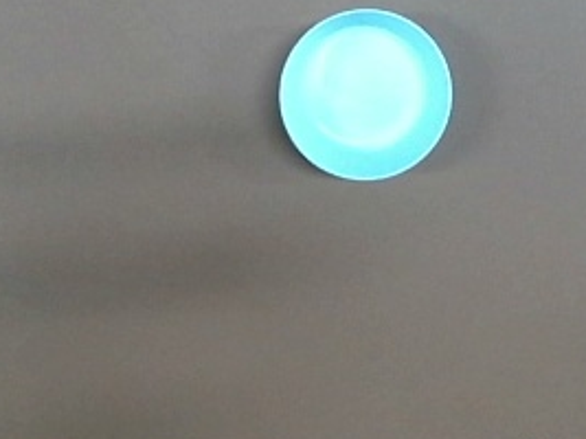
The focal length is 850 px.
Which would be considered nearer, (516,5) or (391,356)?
(516,5)

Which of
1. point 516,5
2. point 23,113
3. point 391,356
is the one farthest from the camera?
point 391,356

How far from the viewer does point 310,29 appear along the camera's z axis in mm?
607

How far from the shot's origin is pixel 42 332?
681 mm

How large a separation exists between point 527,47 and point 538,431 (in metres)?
0.31

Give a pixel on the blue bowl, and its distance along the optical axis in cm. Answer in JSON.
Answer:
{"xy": [367, 95], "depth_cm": 61.3}

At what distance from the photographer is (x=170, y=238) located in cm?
65.6

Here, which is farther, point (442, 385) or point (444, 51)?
point (442, 385)

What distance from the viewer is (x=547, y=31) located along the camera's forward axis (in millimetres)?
599

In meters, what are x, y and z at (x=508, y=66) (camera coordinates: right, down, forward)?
(0.157, -0.112, 0.608)

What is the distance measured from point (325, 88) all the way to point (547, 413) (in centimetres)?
31.5

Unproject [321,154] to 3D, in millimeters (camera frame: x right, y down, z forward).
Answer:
(21, -47, 613)

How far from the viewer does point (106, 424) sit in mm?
701

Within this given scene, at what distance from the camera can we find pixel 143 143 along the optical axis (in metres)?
0.64

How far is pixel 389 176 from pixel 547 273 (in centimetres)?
14.4

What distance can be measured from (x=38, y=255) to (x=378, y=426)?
299 millimetres

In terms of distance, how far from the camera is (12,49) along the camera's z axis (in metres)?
0.62

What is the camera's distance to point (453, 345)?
0.67m
